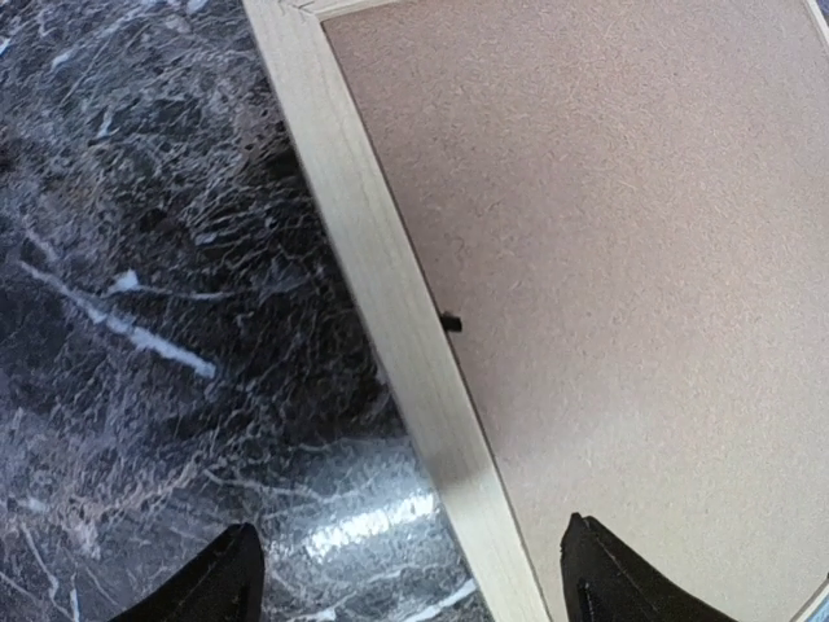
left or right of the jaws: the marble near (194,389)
Left

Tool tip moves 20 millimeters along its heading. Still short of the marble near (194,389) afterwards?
Yes

